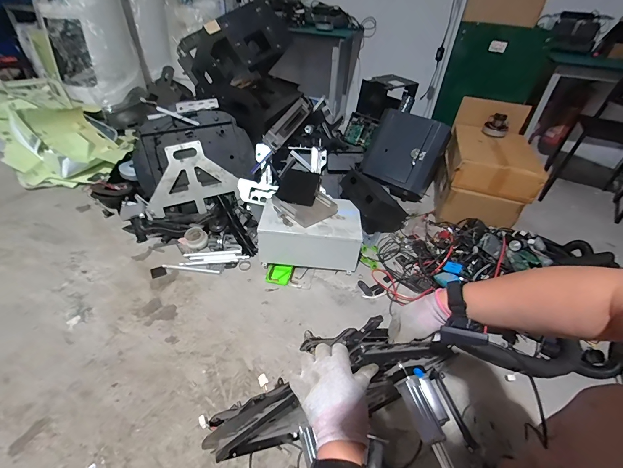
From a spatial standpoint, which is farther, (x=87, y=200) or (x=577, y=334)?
(x=87, y=200)

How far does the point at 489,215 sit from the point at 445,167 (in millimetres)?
373

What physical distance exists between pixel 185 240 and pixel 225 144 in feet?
1.656

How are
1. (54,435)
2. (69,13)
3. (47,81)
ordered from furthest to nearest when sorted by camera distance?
1. (47,81)
2. (69,13)
3. (54,435)

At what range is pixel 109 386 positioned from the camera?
0.948 metres

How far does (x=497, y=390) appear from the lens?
99.9 cm

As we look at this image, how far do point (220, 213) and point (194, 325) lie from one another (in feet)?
1.686

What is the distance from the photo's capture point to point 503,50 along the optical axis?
5.327 ft

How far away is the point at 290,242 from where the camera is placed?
4.162ft

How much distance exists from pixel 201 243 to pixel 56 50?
1.834 metres

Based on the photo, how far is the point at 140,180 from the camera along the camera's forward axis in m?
1.486

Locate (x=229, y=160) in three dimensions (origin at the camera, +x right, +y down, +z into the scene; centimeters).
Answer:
(-40.8, -36.6, 152.1)

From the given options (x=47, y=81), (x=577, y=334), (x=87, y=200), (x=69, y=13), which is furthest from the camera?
(x=47, y=81)

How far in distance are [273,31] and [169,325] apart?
4.481ft

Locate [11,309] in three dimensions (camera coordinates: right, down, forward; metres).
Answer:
(-1.117, 0.281, 1.135)

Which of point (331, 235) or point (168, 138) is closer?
point (331, 235)

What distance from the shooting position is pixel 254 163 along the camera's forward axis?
1.536m

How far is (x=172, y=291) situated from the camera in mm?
1240

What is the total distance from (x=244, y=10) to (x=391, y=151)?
3.278ft

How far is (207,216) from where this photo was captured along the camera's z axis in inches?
56.65

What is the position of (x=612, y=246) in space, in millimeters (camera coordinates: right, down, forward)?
(1657, 68, 1676)

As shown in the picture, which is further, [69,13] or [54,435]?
[69,13]

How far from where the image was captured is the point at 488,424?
867 millimetres
